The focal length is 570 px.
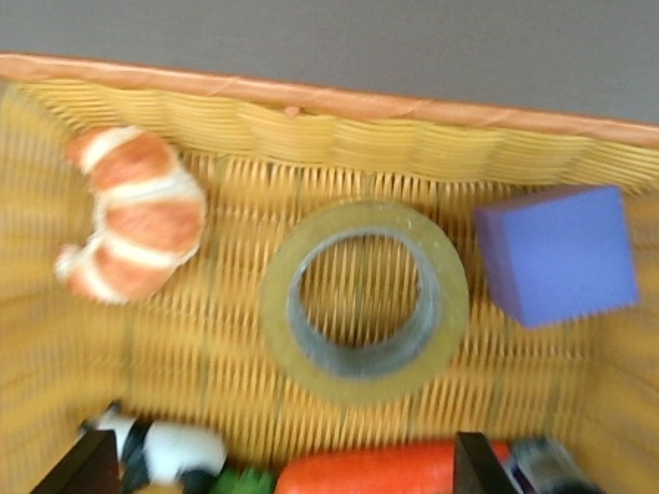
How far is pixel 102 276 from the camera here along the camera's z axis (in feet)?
1.019

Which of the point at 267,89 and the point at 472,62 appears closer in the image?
the point at 267,89

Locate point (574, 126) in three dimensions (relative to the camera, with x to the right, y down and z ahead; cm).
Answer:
(12.0, -5.9, 28.1)

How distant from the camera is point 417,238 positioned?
300mm

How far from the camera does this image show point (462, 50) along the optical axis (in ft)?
1.112

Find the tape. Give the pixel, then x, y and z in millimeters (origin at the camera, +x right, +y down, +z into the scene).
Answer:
(283, 319), at (-25, 39, 312)

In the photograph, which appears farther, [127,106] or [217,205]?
[217,205]

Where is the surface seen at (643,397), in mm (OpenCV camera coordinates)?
(182, 87, 331)

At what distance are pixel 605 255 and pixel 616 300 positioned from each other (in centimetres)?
2.4

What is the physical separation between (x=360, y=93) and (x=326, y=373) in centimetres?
15.0

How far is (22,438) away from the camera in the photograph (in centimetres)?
32.8

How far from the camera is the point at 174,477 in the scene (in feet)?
1.100

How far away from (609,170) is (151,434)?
30.3 cm

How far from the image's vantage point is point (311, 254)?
308 mm

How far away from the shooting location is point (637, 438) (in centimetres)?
33.4

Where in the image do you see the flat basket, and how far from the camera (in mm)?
[361, 105], 282 mm

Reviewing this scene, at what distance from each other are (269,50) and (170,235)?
0.411ft

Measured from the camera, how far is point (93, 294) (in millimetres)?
316

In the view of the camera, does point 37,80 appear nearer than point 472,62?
Yes
